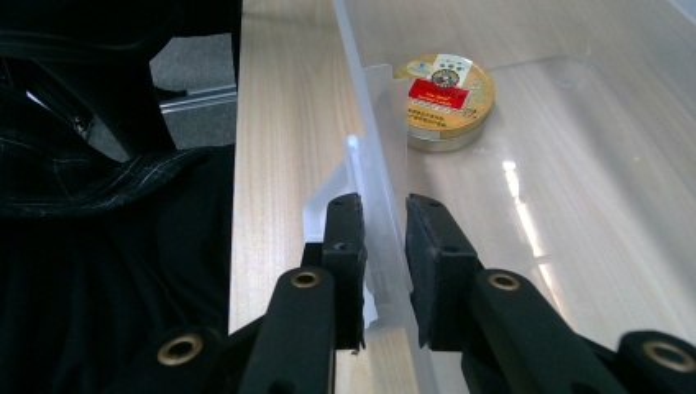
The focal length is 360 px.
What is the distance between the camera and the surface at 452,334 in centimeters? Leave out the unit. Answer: 7.7
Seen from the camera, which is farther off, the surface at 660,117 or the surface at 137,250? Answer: surface at 137,250
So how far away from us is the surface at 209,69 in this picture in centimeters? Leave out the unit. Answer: 138.1
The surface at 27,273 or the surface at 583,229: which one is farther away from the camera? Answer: surface at 27,273
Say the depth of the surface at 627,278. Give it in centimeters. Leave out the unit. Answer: 18.5
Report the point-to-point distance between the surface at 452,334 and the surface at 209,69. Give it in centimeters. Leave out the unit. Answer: 151.2
